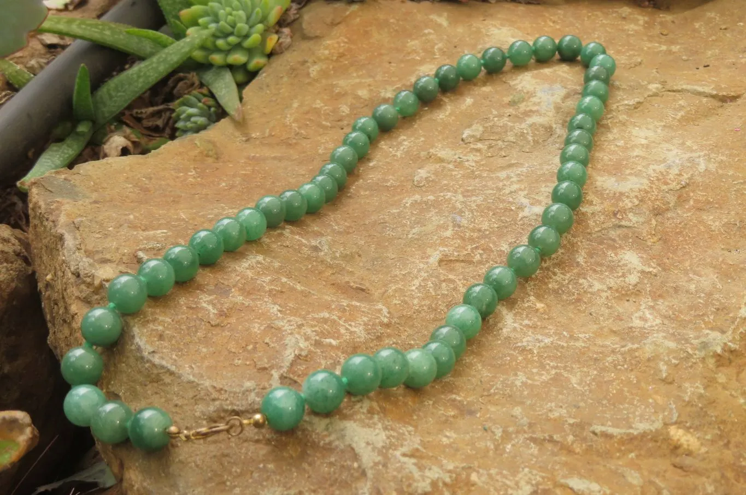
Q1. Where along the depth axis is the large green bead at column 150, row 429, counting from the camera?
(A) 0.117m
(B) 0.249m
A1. B

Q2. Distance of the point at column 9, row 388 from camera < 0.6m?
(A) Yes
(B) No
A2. A

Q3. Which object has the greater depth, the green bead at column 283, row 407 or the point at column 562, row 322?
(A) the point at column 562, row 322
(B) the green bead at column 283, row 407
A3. A

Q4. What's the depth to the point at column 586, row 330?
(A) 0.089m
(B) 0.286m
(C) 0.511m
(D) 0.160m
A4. B

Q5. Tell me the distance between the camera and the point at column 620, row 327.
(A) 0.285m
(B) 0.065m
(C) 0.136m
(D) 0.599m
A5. A

